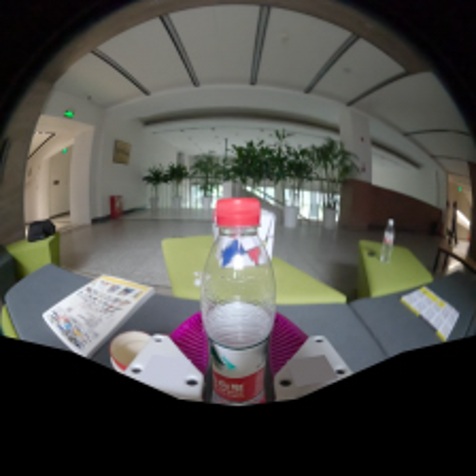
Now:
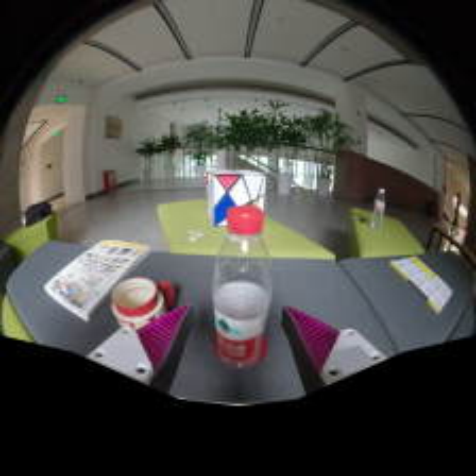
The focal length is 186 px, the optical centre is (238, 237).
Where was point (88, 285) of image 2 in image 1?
[86, 324]
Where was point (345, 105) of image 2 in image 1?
[349, 131]
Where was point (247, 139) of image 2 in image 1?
[253, 171]
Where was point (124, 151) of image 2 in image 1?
[131, 178]
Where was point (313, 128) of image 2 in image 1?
[319, 158]
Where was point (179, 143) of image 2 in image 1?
[186, 173]
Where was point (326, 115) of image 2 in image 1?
[331, 144]
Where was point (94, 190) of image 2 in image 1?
[100, 214]
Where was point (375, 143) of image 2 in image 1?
[379, 168]
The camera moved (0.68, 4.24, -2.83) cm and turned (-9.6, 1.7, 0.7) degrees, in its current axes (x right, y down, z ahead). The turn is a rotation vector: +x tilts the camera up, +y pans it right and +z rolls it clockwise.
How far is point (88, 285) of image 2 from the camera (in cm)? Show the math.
Match in image 1: (86, 324)
Lens distortion: too large to triangulate
Depth ≈ 33.6 cm
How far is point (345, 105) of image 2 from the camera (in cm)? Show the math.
Match in image 1: (349, 131)
Lens distortion: too large to triangulate
Depth ≈ 293.9 cm
